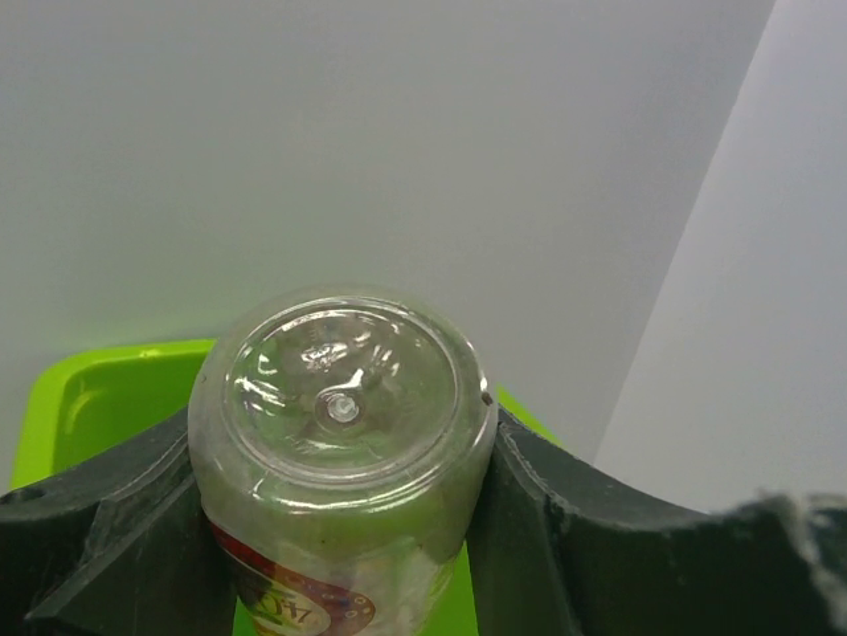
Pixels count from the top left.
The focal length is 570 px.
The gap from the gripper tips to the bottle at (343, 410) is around 5.0 cm.
